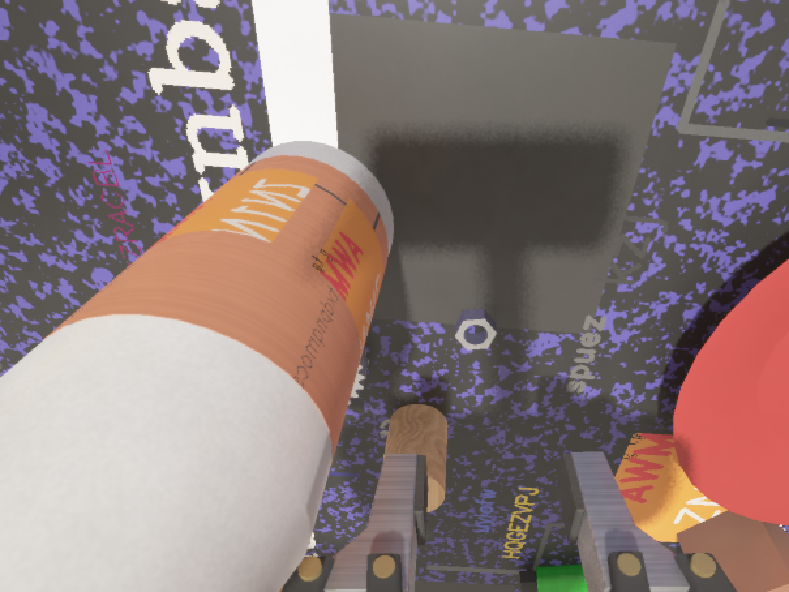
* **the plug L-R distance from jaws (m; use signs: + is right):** +0.05
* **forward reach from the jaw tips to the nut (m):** 0.06
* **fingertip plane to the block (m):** 0.03
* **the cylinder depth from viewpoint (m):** 0.19
